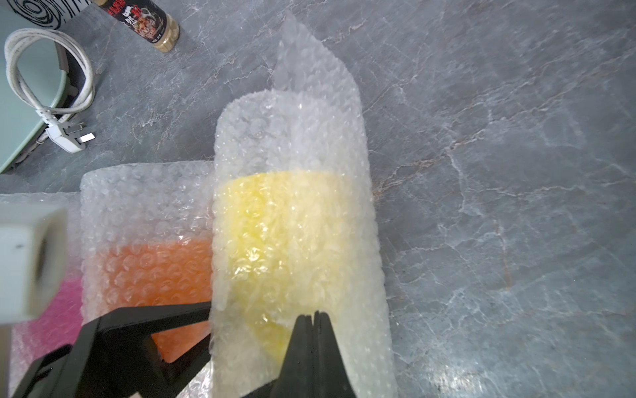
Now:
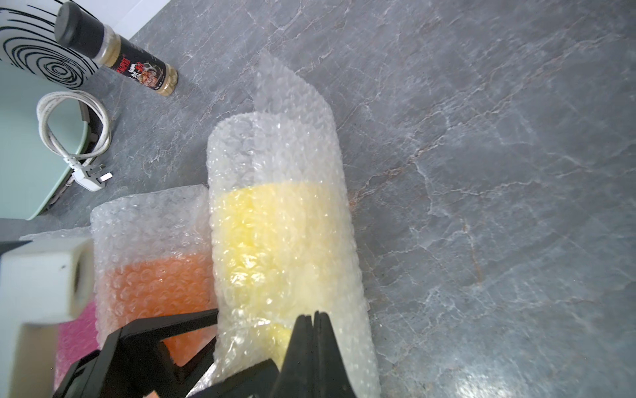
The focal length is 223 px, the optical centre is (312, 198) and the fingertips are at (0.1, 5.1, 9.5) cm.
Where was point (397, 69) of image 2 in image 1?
[439, 51]
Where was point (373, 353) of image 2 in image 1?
[392, 353]
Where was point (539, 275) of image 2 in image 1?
[572, 285]
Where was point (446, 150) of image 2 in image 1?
[485, 145]
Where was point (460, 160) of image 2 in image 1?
[500, 157]
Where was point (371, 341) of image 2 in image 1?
[387, 340]
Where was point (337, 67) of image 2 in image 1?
[370, 42]
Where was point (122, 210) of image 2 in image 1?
[122, 180]
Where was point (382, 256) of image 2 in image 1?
[405, 252]
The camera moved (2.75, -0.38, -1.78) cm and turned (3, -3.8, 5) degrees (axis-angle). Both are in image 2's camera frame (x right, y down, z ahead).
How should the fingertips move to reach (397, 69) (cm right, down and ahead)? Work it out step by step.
Same point in image 1: (439, 51)
Lens distortion: small
Without the rotation = (439, 51) rotated by (-3, 3.8, -5) degrees = (441, 51)
Disparity in x = 441 - 397 = 44 px
Pixels from centre = 441 - 312 = 129 px
Depth = (focal length × move right - pixels from centre × move ahead) / disparity = (223 × 2.75 - 129 × (-1.78)) / 44 = (613.25 - (-229.62)) / 44 = 842.87 / 44 = 19.2 cm
Right of the camera ≈ 7.4 cm
Down from the camera ≈ -10.4 cm
Offset = (right, down, depth) - fingertips = (7.4, -10.4, 19.2) - (0.1, 5.1, 9.5) = (7.3, -15.5, 9.7) cm
If I closed now, would that point be between the fingertips? no
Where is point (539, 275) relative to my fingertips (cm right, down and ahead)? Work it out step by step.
Same point in image 1: (572, 285)
Lens distortion: small
Without the rotation = (572, 285) rotated by (-3, 3.8, -5) degrees = (624, 281)
Disparity in x = 624 - 539 = 85 px
Pixels from centre = 624 - 312 = 312 px
Depth = (focal length × move right - pixels from centre × move ahead) / disparity = (223 × 2.75 - 312 × (-1.78)) / 85 = (613.25 - (-555.36)) / 85 = 1168.61 / 85 = 13.7 cm
Right of the camera ≈ 14.0 cm
Down from the camera ≈ 4.5 cm
Offset = (right, down, depth) - fingertips = (14.0, 4.5, 13.7) - (0.1, 5.1, 9.5) = (13.9, -0.6, 4.2) cm
If I closed now, would that point be between the fingertips? no
